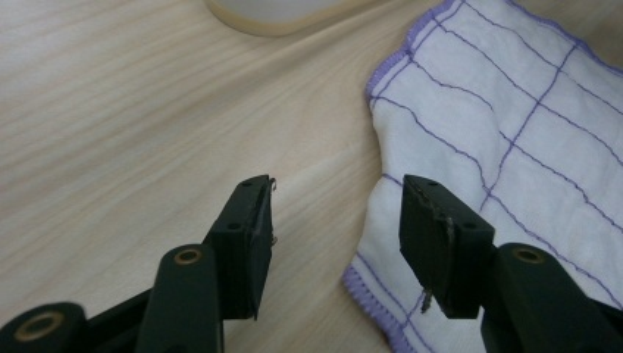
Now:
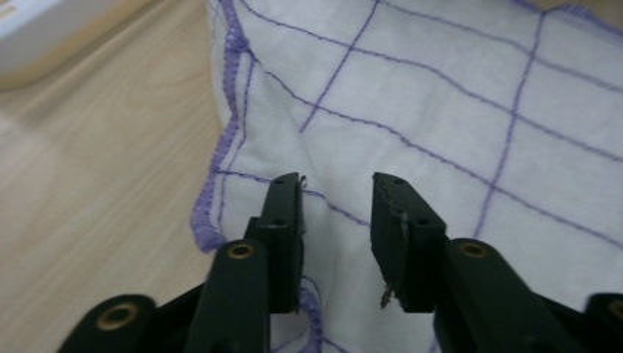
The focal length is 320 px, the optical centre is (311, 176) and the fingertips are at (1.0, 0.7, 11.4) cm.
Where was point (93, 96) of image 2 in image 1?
[328, 65]
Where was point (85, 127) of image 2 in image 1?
[323, 89]
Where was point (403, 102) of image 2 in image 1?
[588, 166]
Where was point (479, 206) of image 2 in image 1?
out of view
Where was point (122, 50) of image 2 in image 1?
[352, 34]
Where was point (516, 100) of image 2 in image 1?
out of view
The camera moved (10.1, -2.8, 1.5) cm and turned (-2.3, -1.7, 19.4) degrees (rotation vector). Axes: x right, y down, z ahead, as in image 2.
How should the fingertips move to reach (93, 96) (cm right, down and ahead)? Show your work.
Match in image 1: (328, 65)
Lens distortion: small
Without the rotation = (328, 65) rotated by (2.3, 1.7, -19.4) degrees = (297, 50)
Shift in x = 297 - 93 = 204 px
Pixels from centre = 297 - 311 = -14 px
Depth = (focal length * move right - pixels from centre * move ahead) / shift = (320 * 10.1 - (-14) * 1.5) / 204 = (3232 - (-21)) / 204 = 3253 / 204 = 15.9 cm
Right of the camera: about -11.0 cm
Down from the camera: about -4.0 cm
Offset = (right, down, depth) - fingertips = (-11.0, -4.0, 15.9) - (1.0, 0.7, 11.4) = (-12.0, -4.7, 4.5) cm
Would the fingertips close on that exact spot? no
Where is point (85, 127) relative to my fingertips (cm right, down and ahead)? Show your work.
Match in image 1: (323, 89)
Lens distortion: small
Without the rotation = (323, 89) rotated by (2.3, 1.7, -19.4) degrees = (300, 75)
Shift in x = 300 - 85 = 215 px
Pixels from centre = 300 - 311 = -11 px
Depth = (focal length * move right - pixels from centre * move ahead) / shift = (320 * 10.1 - (-11) * 1.5) / 215 = (3232 - (-16.5)) / 215 = 3248.5 / 215 = 15.1 cm
Right of the camera: about -10.8 cm
Down from the camera: about -2.4 cm
Offset = (right, down, depth) - fingertips = (-10.8, -2.4, 15.1) - (1.0, 0.7, 11.4) = (-11.8, -3.1, 3.7) cm
Would the fingertips close on that exact spot? no
